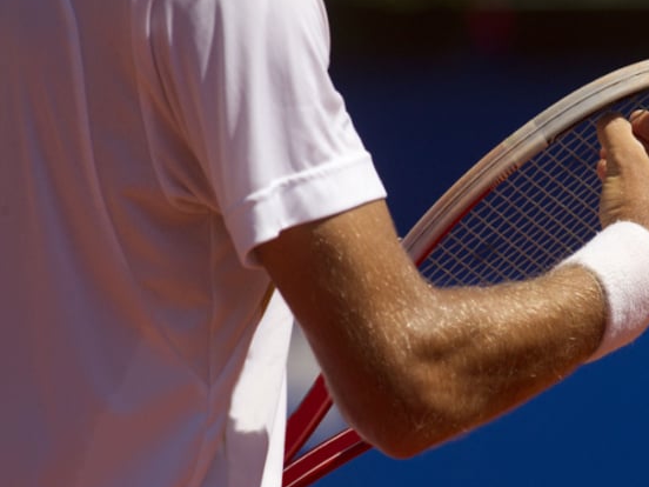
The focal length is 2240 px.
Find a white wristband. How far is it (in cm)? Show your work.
Position in the image: (624, 280)
Edges: (622, 221), (627, 344)
Apparent size = sqrt((627 - 622)^2 + (344 - 221)^2) = 123 px
Actual size ≈ 7.4 cm
Depth = focal length * actual size / apparent size = 2240 * 7.4 / 123 = 134.8 cm
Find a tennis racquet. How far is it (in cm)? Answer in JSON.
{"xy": [536, 204], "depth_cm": 171.9}
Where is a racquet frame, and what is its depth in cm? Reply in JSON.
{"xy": [483, 185], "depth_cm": 154.9}
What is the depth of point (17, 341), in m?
1.307
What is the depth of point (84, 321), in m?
1.285
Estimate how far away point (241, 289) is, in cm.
130.8
